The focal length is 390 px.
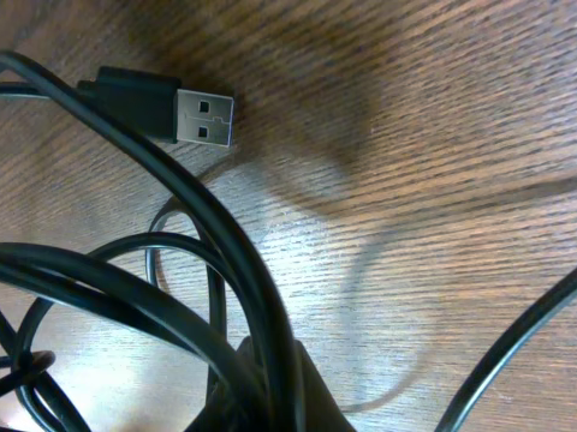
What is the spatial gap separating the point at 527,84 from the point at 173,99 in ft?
0.232

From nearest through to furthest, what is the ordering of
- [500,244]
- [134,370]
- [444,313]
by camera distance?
[500,244]
[444,313]
[134,370]

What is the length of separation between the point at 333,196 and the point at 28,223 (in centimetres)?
14.9

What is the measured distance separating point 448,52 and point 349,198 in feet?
0.128

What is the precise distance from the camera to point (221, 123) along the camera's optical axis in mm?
91

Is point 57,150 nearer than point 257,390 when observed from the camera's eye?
No

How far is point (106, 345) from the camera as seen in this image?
9.25 inches

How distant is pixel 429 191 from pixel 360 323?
0.056 meters

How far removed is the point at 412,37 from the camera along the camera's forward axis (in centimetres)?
6.8

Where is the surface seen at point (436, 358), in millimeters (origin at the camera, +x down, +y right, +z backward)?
(44, 46, -121)

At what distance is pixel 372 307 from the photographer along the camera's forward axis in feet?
0.386

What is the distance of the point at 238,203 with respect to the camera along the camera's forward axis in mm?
111

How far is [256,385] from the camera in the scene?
0.067m

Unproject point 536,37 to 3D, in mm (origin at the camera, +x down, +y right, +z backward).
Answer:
(-28, 39, -62)

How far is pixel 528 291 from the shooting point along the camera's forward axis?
3.64 inches

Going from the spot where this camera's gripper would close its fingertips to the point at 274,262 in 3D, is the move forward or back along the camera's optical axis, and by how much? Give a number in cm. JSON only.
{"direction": "forward", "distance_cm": 2.7}

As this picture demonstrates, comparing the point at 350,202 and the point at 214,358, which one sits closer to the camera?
the point at 214,358

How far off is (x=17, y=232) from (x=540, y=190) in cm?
20.8

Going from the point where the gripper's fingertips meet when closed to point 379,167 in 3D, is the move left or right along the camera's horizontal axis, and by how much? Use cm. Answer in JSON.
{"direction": "right", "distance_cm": 2.3}

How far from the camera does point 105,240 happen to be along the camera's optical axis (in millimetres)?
154

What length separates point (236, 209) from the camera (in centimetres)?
11.3

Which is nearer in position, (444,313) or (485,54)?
(485,54)

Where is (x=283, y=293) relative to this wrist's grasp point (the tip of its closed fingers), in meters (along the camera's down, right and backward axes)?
(-0.009, 0.001, -0.035)

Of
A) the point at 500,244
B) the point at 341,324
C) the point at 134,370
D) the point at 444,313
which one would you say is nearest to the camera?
the point at 500,244

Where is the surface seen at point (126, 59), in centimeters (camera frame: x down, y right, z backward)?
(-3.9, -4.0, -9.4)

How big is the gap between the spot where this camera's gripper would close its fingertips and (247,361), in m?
0.025

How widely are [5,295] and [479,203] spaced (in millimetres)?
282
